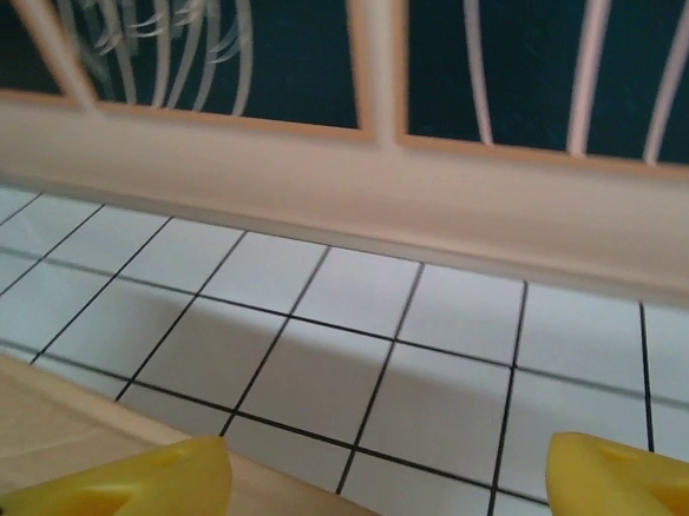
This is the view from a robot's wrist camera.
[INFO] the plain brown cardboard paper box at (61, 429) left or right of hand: Left.
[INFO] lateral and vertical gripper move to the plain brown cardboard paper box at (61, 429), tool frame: Left by 13.1 centimeters, then down by 6.3 centimeters.
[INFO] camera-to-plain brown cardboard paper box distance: 18.8 centimeters.
